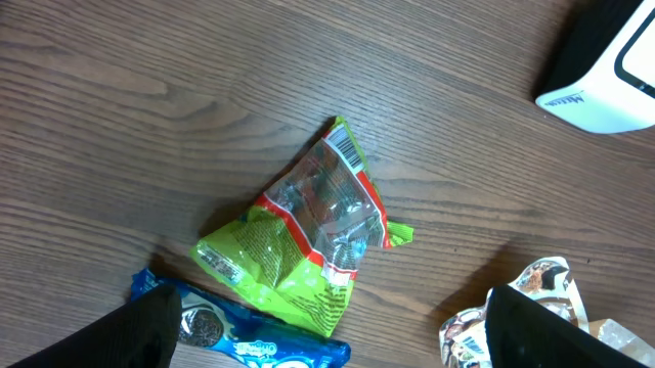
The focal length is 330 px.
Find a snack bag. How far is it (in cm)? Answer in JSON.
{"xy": [282, 255], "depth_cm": 26.5}
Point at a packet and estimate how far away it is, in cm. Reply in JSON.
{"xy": [226, 328], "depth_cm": 26.3}
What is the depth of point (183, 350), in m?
0.297
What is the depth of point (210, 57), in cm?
26.4
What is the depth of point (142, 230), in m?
0.275
